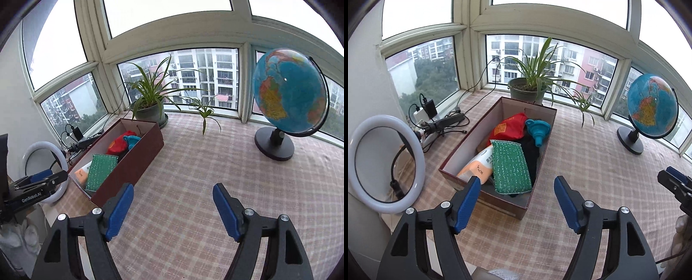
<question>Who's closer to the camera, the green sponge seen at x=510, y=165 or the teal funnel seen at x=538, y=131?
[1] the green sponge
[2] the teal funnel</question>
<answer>1</answer>
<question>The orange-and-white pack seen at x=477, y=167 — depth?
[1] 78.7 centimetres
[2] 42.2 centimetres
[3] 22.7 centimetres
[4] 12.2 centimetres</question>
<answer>3</answer>
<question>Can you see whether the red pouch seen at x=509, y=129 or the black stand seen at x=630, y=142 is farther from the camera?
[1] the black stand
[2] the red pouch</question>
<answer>1</answer>
